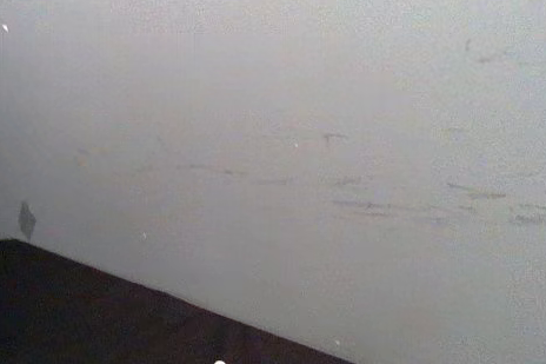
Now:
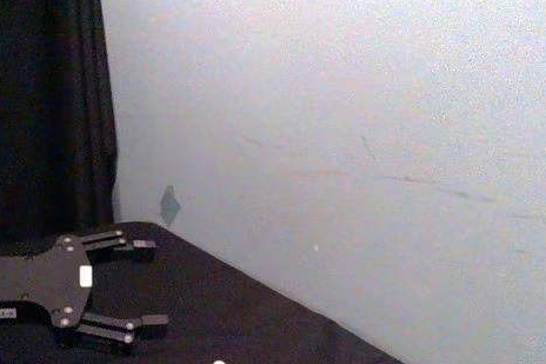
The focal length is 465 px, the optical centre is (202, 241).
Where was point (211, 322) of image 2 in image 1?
[59, 310]
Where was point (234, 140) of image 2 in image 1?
[69, 152]
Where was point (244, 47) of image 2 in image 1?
[63, 71]
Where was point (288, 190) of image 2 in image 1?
[116, 189]
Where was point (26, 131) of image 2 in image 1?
out of view
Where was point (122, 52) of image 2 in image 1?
out of view
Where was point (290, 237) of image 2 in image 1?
[123, 229]
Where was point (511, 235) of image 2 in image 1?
[261, 196]
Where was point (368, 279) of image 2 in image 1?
[183, 252]
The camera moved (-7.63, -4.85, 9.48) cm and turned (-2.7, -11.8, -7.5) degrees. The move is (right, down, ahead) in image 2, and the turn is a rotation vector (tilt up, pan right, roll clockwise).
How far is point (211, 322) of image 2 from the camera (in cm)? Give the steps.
Same point in image 1: (59, 310)
Lens distortion: small
Without the rotation = (59, 310) rotated by (2.7, 11.8, 7.5) degrees = (153, 273)
Parallax in x = 153 - 211 = -58 px
Pixels from centre = 153 - 202 = -49 px
Depth = (focal length * move right - pixels from centre * move ahead) / parallax = (465 * (-7.63) - (-49) * 9.48) / (-58) = (-3547.95 - (-464.52)) / (-58) = -3083.43 / (-58) = 53.2 cm
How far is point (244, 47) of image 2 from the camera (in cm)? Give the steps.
Same point in image 1: (63, 71)
Lens distortion: small
Without the rotation = (63, 71) rotated by (2.7, 11.8, 7.5) degrees = (185, 42)
Parallax in x = 185 - 244 = -59 px
Pixels from centre = 185 - 202 = -17 px
Depth = (focal length * move right - pixels from centre * move ahead) / parallax = (465 * (-7.63) - (-17) * 9.48) / (-59) = (-3547.95 - (-161.16)) / (-59) = -3386.79 / (-59) = 57.4 cm
